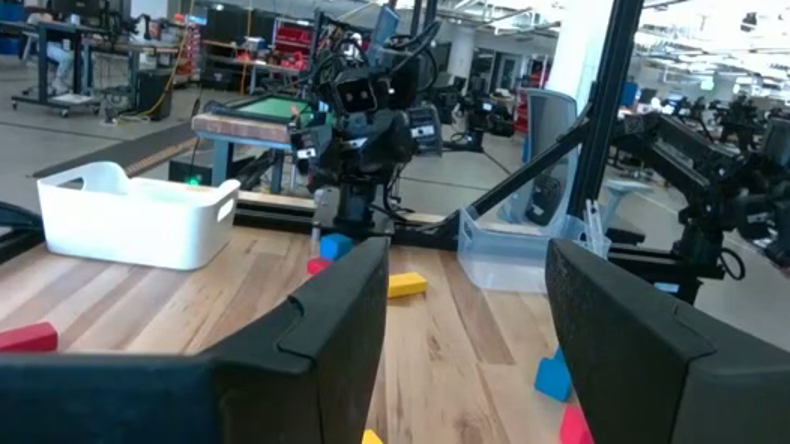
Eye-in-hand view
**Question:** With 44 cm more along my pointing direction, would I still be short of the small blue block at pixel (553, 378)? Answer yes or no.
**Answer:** no

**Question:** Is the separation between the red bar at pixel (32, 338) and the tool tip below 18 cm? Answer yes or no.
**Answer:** no

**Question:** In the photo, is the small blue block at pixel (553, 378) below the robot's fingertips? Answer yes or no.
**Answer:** yes

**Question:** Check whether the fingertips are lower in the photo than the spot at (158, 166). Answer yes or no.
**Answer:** yes

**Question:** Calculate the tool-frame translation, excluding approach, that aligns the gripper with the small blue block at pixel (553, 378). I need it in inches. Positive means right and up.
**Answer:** [3.9, -10.4]

